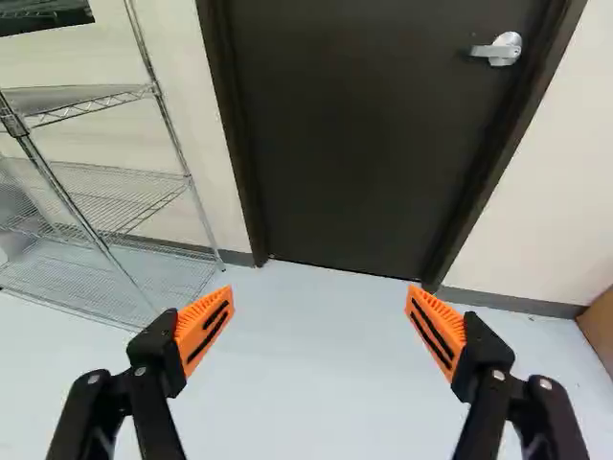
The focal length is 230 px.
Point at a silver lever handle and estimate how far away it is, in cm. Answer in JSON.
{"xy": [503, 52], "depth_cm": 61.6}
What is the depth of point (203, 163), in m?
1.001
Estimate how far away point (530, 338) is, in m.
1.059
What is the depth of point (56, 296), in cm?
114.6
